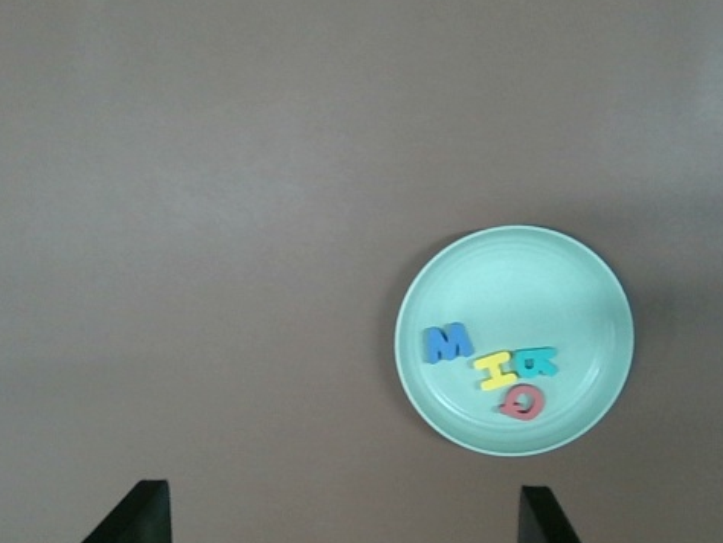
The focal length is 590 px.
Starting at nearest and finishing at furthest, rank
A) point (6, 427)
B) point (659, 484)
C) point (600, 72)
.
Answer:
point (600, 72) → point (659, 484) → point (6, 427)

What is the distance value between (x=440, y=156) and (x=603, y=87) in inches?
5.76

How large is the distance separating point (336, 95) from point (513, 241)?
0.19 meters

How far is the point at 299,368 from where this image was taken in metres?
0.54

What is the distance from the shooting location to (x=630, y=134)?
0.49 m

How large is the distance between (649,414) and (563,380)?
8.6cm

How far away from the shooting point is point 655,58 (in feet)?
1.59

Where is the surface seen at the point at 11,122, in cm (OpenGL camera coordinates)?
(-30.7, 13.0, -53.1)

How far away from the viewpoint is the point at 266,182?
520mm

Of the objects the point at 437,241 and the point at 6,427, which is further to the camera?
the point at 6,427

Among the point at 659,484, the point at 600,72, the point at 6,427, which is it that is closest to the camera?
the point at 600,72

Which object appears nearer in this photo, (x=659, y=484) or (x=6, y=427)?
(x=659, y=484)

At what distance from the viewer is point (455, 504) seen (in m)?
0.54

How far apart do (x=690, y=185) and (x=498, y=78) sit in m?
0.19

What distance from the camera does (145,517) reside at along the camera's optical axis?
0.443 feet

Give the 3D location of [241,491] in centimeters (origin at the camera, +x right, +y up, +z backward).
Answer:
(-11.2, -20.8, -55.3)

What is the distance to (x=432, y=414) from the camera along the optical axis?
51.0 cm

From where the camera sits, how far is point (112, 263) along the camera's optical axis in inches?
21.18

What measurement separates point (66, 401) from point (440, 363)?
0.35m

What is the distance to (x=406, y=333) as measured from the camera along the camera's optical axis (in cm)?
50.8

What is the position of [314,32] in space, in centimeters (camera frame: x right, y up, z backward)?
(-3.9, 20.0, -50.4)

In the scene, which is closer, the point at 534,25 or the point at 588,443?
the point at 534,25

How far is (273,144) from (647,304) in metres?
0.35
